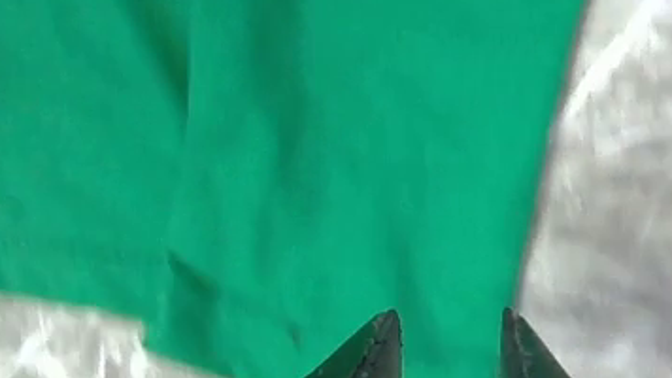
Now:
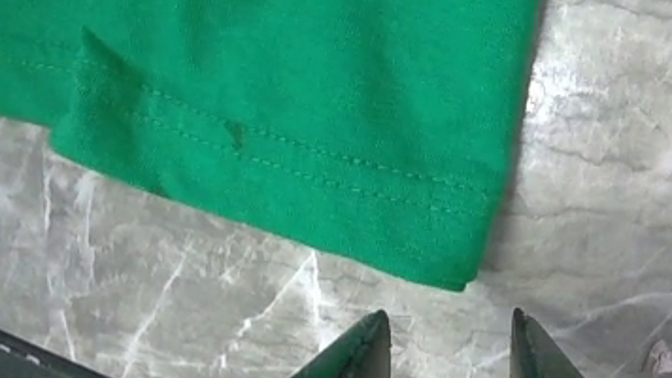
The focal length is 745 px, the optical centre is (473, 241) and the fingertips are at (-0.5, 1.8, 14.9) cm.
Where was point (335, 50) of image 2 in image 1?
[373, 271]
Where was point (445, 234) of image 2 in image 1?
out of view
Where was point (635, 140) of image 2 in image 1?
[598, 331]
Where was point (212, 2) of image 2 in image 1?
[276, 236]
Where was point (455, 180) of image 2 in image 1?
[465, 363]
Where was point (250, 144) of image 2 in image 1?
[306, 341]
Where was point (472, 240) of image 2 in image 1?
out of view
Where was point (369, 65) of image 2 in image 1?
[399, 283]
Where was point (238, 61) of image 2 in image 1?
[296, 279]
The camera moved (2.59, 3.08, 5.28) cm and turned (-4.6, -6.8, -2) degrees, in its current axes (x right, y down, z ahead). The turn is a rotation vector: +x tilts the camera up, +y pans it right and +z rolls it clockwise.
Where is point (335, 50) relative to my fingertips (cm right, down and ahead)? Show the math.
Match in image 1: (373, 271)
Lens distortion: small
With the camera's turn undone = (373, 271) rotated by (4.6, 6.8, 2) degrees = (462, 209)
Disparity in y = 209 - 50 = 159 px
Pixels from centre = 209 - 241 = -32 px
Depth = (focal length * move down - pixels from centre * move ahead) / disparity = (745 * 3.08 - (-32) * 5.28) / 159 = (2294.6 - (-168.96)) / 159 = 2463.56 / 159 = 15.5 cm
Right of the camera = (x - centre x) * depth / focal length = (335 - 473) * 15.5 / 745 = -2.9 cm
Down from the camera = (y - centre y) * depth / focal length = (50 - 241) * 15.5 / 745 = -4.0 cm
From the fingertips = (right, down, depth) - fingertips = (-2.9, -4.0, 15.5) - (-0.5, 1.8, 14.9) = (-2.4, -5.8, 0.6) cm
Between the fingers? no
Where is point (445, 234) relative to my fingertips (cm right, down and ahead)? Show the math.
Match in image 1: out of view, so can't triangulate
Estimated depth ~ 16.4 cm
Right of the camera = (x - centre x) * depth / focal length = (445 - 473) * 16.4 / 745 = -0.6 cm
Down from the camera = (y - centre y) * depth / focal length = (234 - 241) * 16.4 / 745 = -0.2 cm
From the fingertips = (right, down, depth) - fingertips = (-0.6, -0.2, 16.4) - (-0.5, 1.8, 14.9) = (-0.1, -2.0, 1.5) cm
Between the fingers? no
